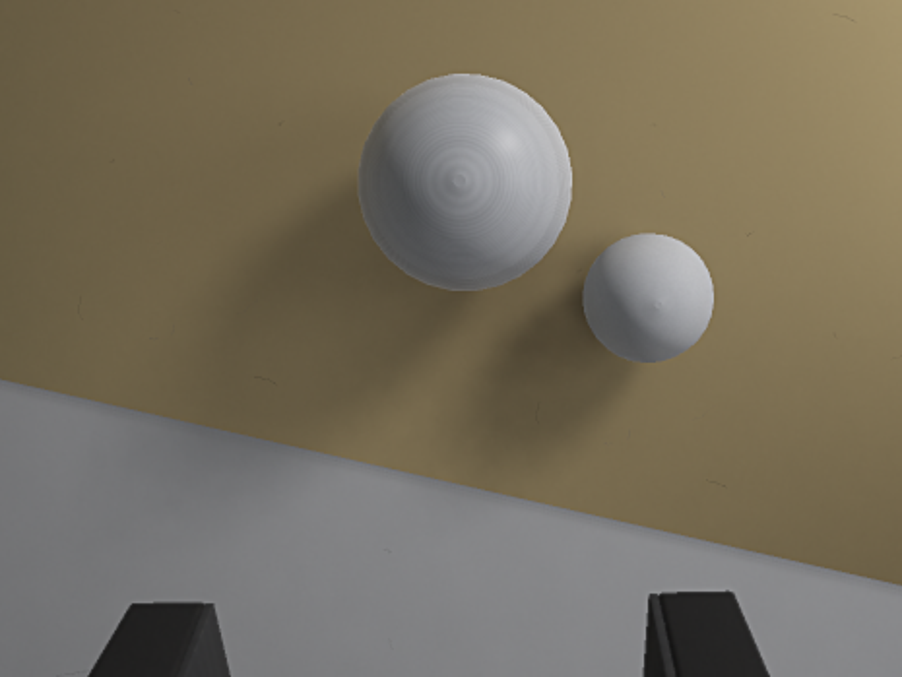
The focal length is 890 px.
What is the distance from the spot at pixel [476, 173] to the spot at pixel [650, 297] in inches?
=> 2.7
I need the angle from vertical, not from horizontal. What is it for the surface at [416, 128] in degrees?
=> 54
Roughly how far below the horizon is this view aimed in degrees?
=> 81
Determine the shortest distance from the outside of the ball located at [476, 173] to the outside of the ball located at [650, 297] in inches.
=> 0.6
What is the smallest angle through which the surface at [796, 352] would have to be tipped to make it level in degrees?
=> 0
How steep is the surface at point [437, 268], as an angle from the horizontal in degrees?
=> 54
